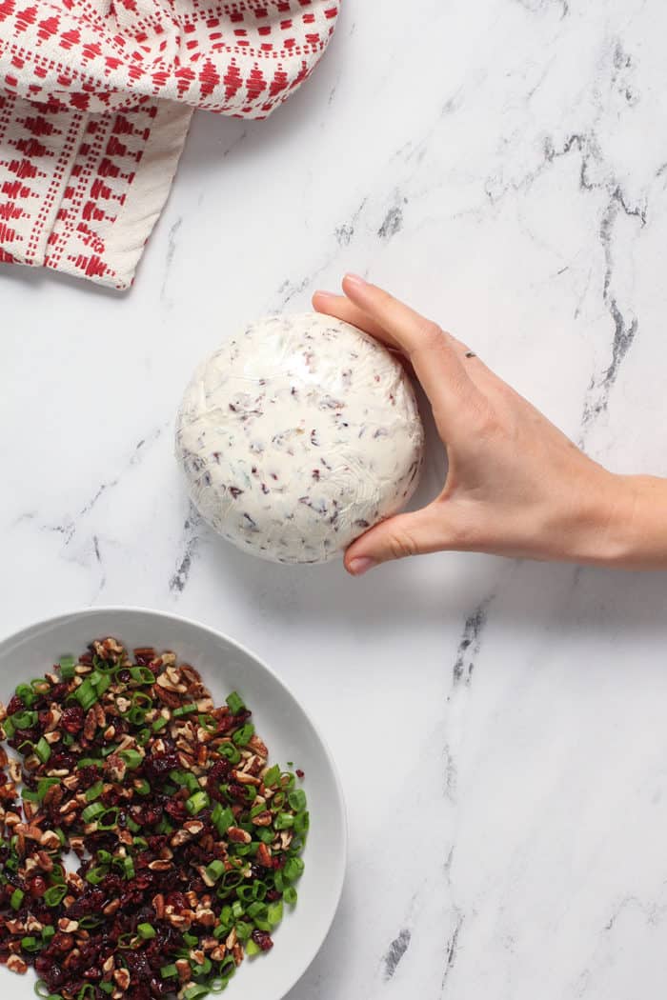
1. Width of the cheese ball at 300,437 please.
about 4.4 inches
